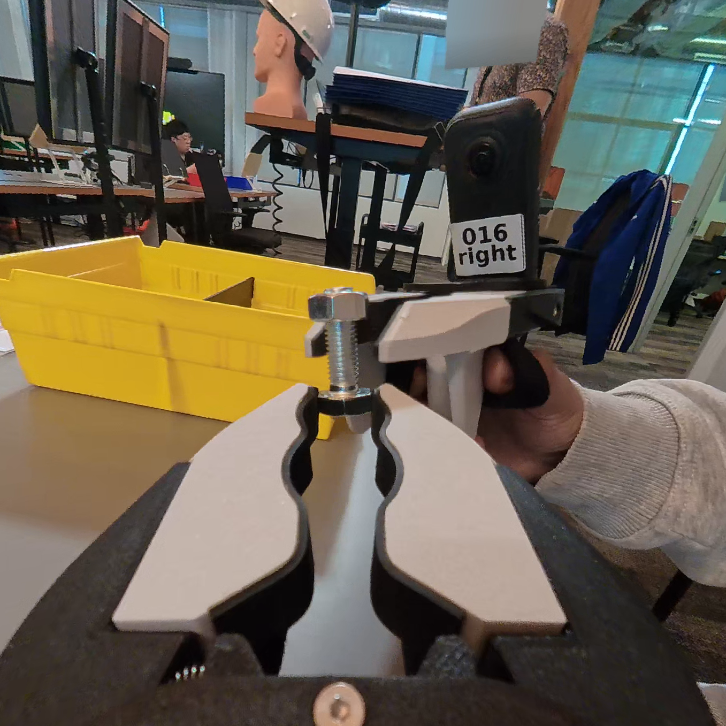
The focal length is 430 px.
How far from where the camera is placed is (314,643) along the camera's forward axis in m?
0.18

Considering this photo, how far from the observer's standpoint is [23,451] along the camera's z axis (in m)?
0.28

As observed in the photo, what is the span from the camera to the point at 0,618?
170 mm

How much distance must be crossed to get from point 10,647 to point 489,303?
0.15 m

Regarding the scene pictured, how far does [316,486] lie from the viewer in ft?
0.94

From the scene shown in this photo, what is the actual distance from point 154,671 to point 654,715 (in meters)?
0.06

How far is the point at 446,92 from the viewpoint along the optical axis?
1.49m

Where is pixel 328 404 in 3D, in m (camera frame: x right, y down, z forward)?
(-0.011, 0.014, 0.130)

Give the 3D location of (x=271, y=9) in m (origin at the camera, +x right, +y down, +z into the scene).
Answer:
(-0.290, -1.070, 1.483)

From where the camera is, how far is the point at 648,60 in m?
5.28

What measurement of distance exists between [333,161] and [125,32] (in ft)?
3.60

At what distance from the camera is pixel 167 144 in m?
3.71

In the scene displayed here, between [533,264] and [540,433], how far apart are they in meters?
0.09

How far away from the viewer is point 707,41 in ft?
15.14

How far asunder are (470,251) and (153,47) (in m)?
1.41

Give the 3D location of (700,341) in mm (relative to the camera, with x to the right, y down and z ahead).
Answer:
(3120, -155, 4199)

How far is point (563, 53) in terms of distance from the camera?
1.75 meters
